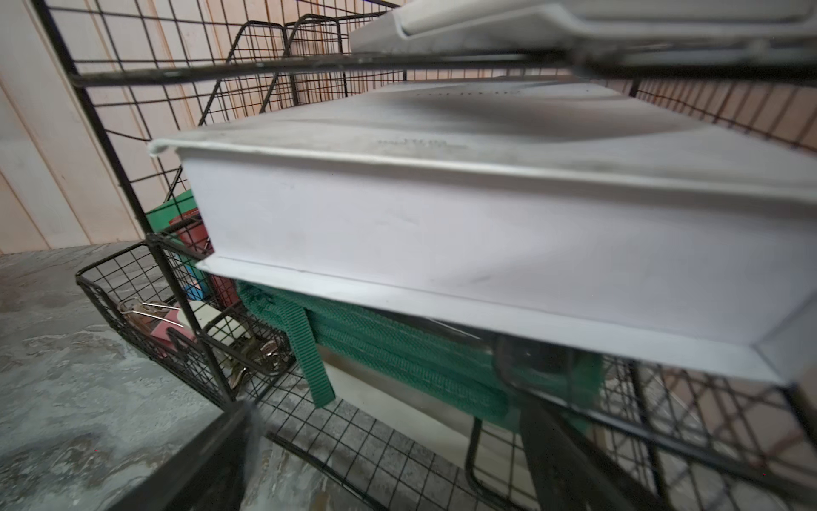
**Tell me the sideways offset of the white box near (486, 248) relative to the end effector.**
Right by 25 millimetres.

